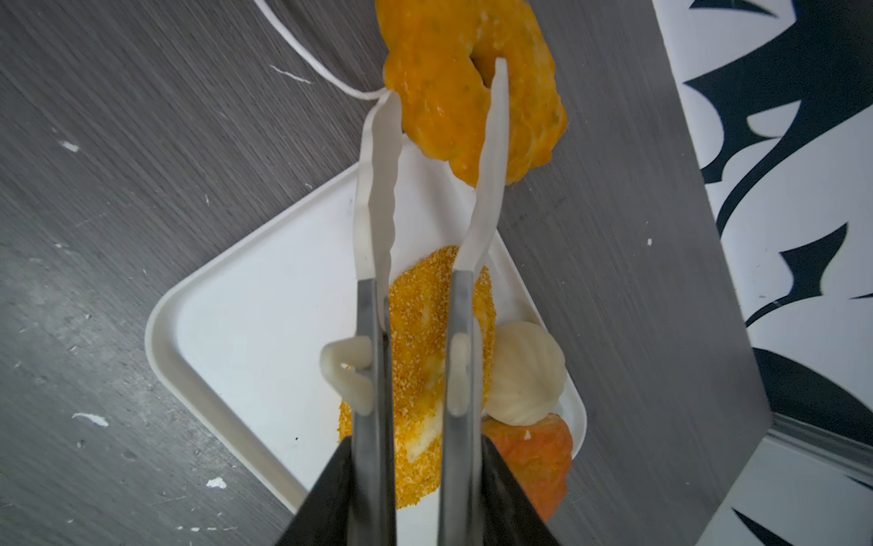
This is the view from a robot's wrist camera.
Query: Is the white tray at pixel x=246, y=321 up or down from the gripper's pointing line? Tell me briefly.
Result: It's down in the gripper's frame.
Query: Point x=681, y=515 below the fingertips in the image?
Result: Yes.
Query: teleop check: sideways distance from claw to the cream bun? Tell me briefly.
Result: Estimate: 8.0 cm to the right.
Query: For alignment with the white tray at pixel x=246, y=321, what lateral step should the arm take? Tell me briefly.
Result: Looks like 10.3 cm to the left.
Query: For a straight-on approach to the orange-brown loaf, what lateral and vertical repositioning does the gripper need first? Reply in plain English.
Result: 9.3 cm to the right and 14.5 cm down to line up with the orange-brown loaf.
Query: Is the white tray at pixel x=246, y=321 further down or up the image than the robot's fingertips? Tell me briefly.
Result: The white tray at pixel x=246, y=321 is further up in the image.
